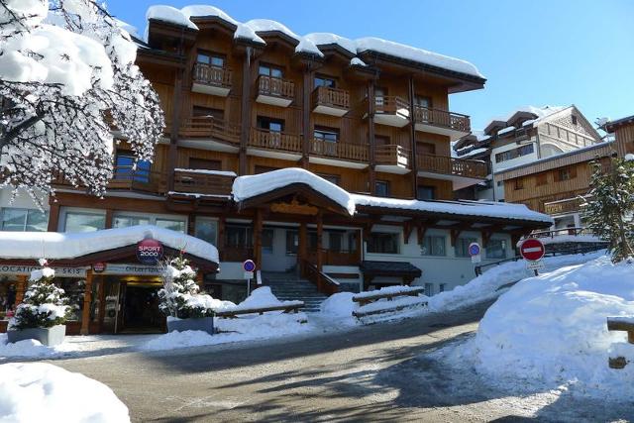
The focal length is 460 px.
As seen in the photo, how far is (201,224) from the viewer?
23.1 metres

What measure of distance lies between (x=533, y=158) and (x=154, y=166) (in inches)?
1518

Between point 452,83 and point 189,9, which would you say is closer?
point 189,9

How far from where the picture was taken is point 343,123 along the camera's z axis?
28078mm

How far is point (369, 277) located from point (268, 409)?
732 inches

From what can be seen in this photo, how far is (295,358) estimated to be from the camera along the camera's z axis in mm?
10031

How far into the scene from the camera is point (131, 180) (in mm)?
20797

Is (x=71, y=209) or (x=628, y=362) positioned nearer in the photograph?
(x=628, y=362)

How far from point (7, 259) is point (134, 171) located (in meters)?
7.00

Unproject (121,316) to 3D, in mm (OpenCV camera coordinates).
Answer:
(-7836, 4206, 18266)

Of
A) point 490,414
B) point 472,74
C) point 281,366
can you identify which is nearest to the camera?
point 490,414

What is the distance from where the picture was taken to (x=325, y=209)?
21859 millimetres

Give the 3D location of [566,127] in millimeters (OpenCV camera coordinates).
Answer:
(27282, -9220, 49938)

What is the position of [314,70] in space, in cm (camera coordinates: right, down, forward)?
(-15, -839, 2720)

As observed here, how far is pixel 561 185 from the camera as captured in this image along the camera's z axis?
39.7 metres

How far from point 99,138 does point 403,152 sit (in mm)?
23578

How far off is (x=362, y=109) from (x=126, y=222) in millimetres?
15221

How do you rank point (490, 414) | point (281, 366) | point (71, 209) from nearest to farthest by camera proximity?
point (490, 414)
point (281, 366)
point (71, 209)

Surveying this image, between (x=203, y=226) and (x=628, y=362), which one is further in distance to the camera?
(x=203, y=226)

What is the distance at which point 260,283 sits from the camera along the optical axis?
19.7 meters

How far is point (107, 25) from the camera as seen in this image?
557 centimetres

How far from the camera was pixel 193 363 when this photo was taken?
9.91 m

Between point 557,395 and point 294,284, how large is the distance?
15423mm
